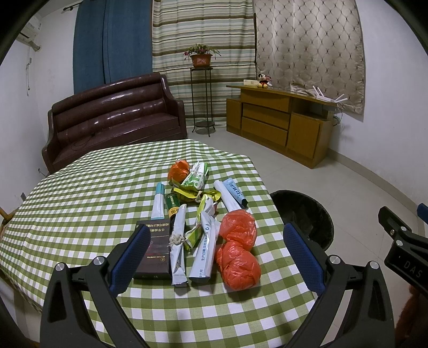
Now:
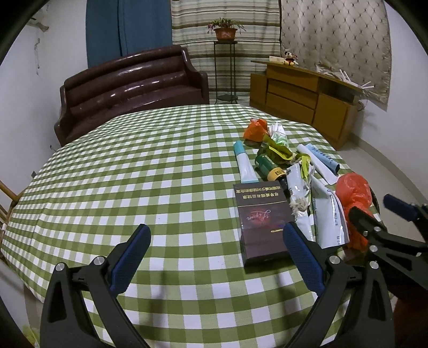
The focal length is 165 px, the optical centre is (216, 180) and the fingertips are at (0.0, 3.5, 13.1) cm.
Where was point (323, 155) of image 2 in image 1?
[234, 190]
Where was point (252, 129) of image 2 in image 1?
[171, 171]
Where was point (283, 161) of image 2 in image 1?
[190, 199]
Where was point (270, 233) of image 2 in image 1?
[146, 258]
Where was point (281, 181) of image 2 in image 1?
[173, 219]
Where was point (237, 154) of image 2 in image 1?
[155, 194]
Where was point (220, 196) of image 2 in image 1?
[133, 228]
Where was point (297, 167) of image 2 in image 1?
[184, 208]
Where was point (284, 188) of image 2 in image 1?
[171, 224]
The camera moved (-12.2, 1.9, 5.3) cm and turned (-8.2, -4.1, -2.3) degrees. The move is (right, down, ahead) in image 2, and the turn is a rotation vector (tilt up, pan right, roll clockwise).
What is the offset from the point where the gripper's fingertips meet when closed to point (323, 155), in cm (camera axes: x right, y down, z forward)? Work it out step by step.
Match in image 1: (234, 190)
Lens distortion: too large to triangulate
Estimated depth ≈ 22.4 cm
Right of the camera ≈ 17.3 cm
Down from the camera ≈ -4.0 cm
Offset = (right, down, depth) - fingertips = (17.3, -4.0, 22.4) - (0.0, 3.5, 13.1) = (17.3, -7.5, 9.3) cm
Between the fingers? no
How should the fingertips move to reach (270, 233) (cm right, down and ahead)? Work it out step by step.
Match in image 1: (146, 258)
Lens distortion: too large to triangulate
Estimated depth ≈ 13.3 cm
Right of the camera ≈ 4.7 cm
Down from the camera ≈ 4.6 cm
Offset = (right, down, depth) - fingertips = (4.7, 4.6, 13.3) - (0.0, 3.5, 13.1) = (4.7, 1.1, 0.2) cm
Between the fingers? maybe
